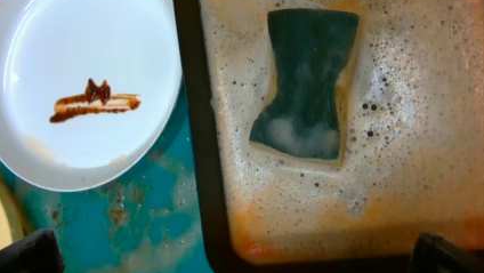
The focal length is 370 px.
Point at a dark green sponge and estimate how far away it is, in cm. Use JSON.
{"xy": [296, 127], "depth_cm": 21.4}
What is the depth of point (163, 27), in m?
0.275
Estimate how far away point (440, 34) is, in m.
0.217
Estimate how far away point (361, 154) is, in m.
0.224
